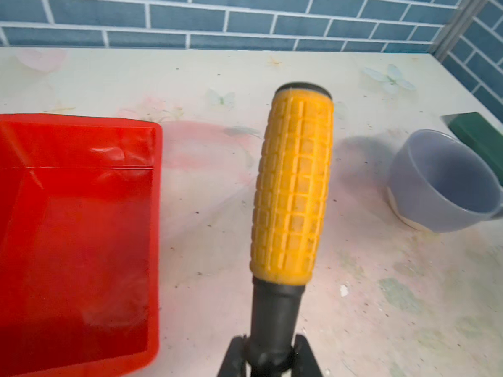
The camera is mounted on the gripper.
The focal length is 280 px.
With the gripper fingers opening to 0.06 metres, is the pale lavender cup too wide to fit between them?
Yes.
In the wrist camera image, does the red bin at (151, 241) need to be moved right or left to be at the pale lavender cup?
right
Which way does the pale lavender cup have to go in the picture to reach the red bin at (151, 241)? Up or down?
down
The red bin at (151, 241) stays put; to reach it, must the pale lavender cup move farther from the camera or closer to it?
closer
